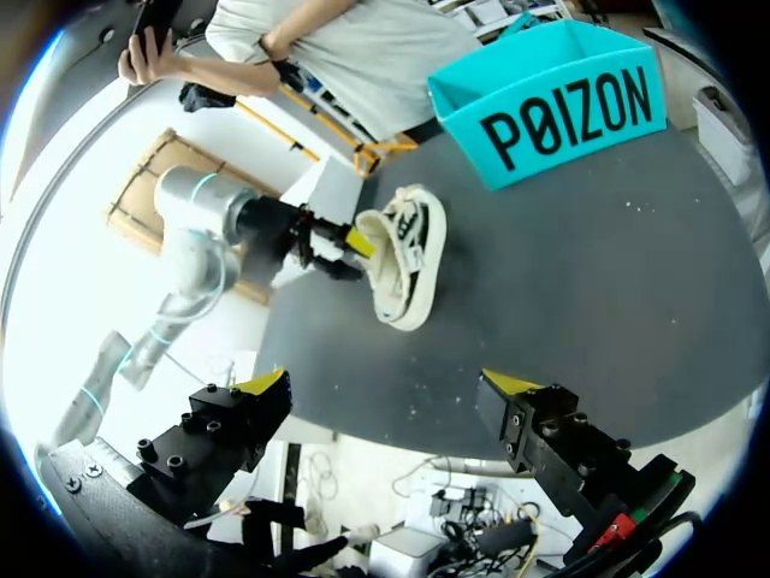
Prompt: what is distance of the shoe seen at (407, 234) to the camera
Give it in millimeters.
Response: around 369 millimeters

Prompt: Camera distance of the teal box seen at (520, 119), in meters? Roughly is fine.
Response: around 0.25 meters

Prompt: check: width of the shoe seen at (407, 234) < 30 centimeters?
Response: yes

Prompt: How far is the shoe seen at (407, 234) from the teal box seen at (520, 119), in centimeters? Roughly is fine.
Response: around 24 centimeters

